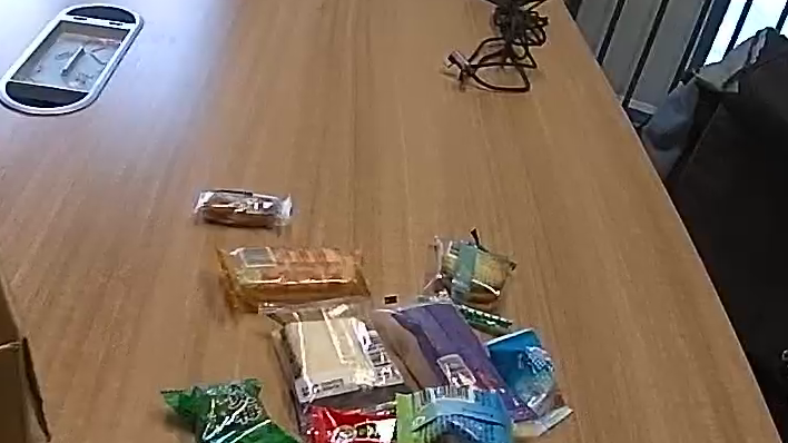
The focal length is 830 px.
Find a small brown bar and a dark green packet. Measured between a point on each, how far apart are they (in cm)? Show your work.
Small brown bar: at (244, 207), depth ~ 58.2 cm
Dark green packet: at (229, 433), depth ~ 41.5 cm
Gap across the image ~ 13.7 cm
Depth gap = 58.2 - 41.5 = 16.7 cm
Total distance = sqrt(gap across the image**2 + depth gap**2) = sqrt(13.7**2 + 16.7**2) = 21.6 cm
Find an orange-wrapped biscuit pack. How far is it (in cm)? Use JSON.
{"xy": [294, 274], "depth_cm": 52.4}
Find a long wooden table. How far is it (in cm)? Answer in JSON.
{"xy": [350, 43], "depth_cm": 87.8}
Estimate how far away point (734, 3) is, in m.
1.959
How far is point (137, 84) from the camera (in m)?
0.726
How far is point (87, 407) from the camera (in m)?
0.439
